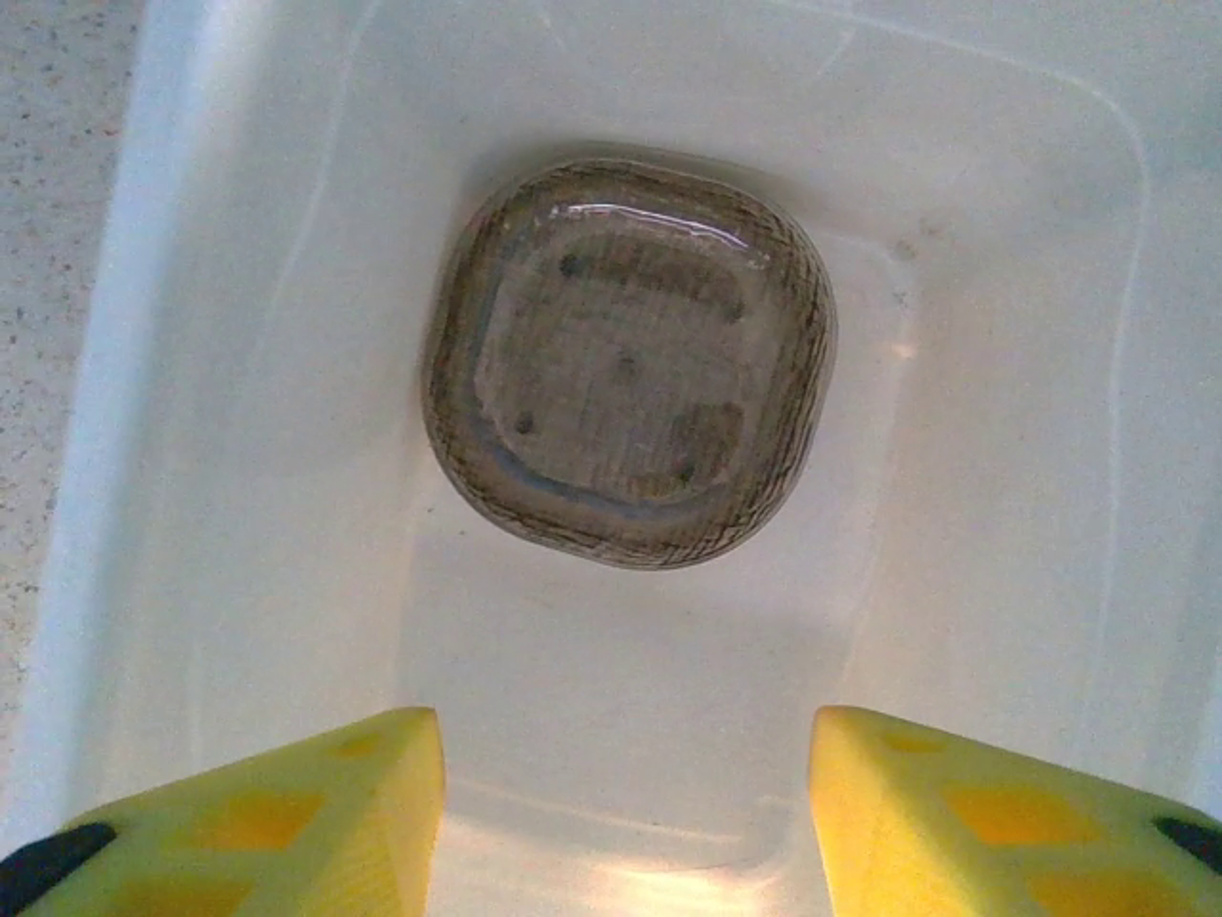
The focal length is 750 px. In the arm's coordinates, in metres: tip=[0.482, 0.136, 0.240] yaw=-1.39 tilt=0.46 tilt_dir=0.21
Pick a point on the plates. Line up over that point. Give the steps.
Plates: at (631, 365)
Spot straight below the gripper: (630, 553)
Offset right in the picture: about 0.001 m
Offset up in the picture: about 0.073 m
Picture right, in the arm's axes = (cos(yaw), sin(yaw)) = (cos(-1.39), sin(-1.39)) = (0.180, -0.984)
Picture up, in the arm's axes = (-sin(yaw), cos(yaw)) = (0.984, 0.180)
Move = offset right * picture right + offset up * picture up = 0.001 * (0.180, -0.984) + 0.073 * (0.984, 0.180) = (0.072, 0.012) m
New position = tip + move = (0.482, 0.136) + (0.072, 0.012) = (0.554, 0.148) m
Length of the move = sqrt(0.072^2 + 0.012^2) = 0.073 m
Lined up already (within 0.02 m)? 0.073 >= 0.02, so no
